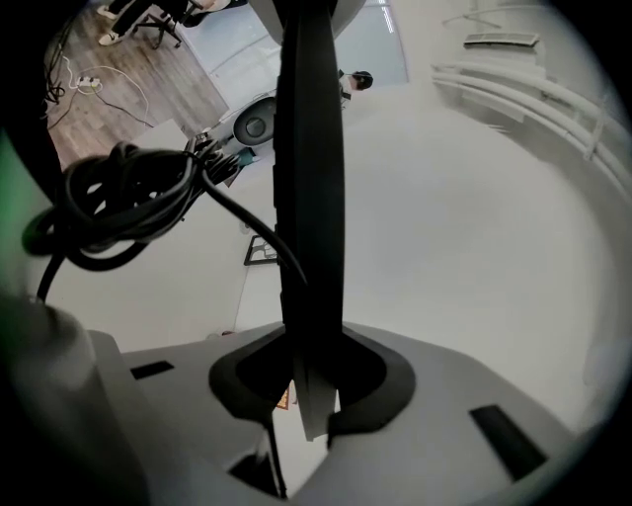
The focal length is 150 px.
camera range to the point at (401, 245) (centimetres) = 43.4
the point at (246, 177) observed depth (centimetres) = 127.2
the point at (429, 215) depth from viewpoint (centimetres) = 45.2
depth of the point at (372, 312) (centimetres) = 36.1
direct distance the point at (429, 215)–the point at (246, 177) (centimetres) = 146.8
